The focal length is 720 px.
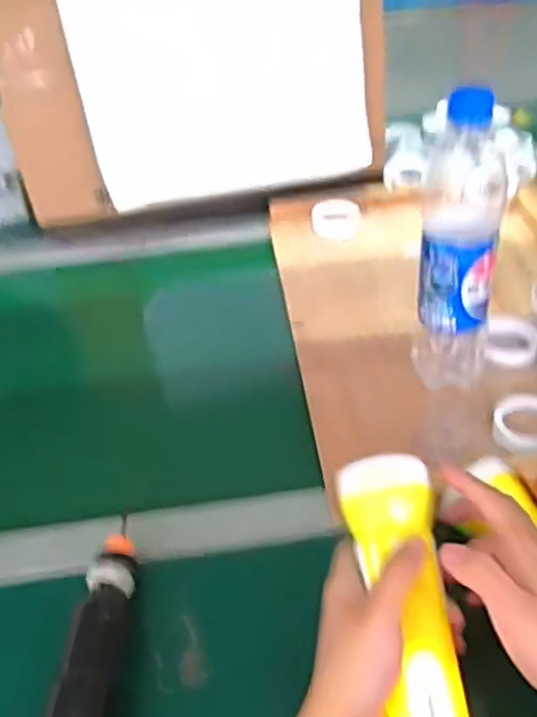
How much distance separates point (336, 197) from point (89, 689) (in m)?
0.64

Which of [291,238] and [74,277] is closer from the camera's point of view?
[291,238]

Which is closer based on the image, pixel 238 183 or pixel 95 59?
pixel 95 59

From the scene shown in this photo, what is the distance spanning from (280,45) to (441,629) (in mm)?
649

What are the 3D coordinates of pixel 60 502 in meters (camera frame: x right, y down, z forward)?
(-0.335, 0.239, 1.198)

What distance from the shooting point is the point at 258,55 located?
2.652 ft

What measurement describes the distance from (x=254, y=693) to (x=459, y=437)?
0.849 feet

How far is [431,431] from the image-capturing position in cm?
57.3

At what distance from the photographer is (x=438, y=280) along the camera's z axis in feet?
1.76

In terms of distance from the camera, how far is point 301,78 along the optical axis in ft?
2.70

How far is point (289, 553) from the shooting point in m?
0.48

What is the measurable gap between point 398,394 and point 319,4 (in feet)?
1.44

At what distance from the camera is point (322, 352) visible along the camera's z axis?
0.65 metres

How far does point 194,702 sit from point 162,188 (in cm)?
58.3

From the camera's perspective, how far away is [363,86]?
2.710 ft

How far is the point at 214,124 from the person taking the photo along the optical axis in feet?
2.73

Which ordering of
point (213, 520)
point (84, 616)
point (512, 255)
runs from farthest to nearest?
point (512, 255)
point (213, 520)
point (84, 616)

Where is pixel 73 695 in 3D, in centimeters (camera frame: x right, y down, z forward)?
(-10.7, 18.7, 39.2)

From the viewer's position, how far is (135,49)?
77.6cm

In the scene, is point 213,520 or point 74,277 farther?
point 74,277

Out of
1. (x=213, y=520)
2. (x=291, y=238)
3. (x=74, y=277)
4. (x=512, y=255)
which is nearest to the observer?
(x=213, y=520)

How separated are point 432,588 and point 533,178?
636mm

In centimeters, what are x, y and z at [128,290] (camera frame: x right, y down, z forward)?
(-19.2, -9.1, 105.5)
